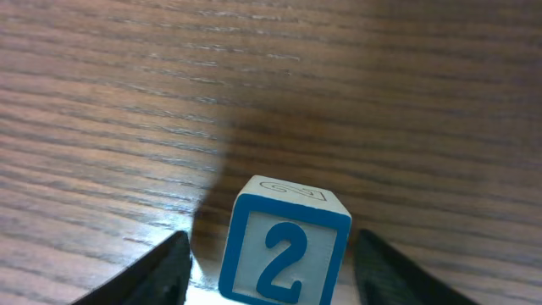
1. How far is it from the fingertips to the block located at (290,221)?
My estimate: 32 millimeters.
